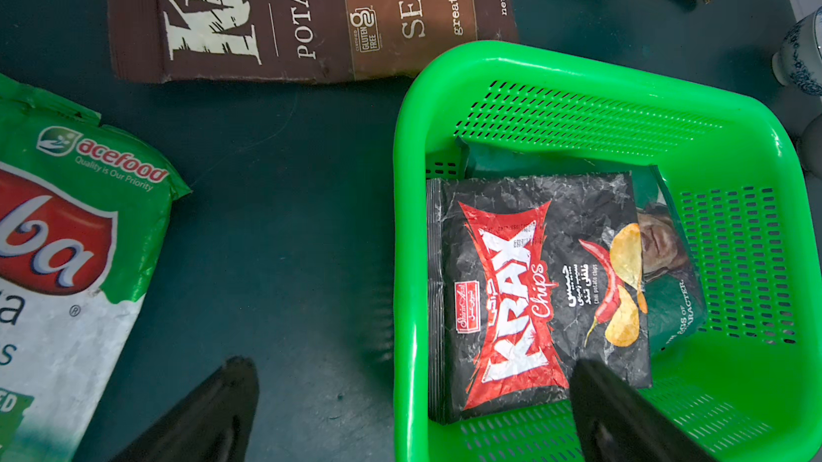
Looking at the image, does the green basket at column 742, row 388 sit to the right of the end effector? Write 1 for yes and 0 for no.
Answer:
1
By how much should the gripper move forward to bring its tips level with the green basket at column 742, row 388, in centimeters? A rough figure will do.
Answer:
About 12 centimeters along the axis.
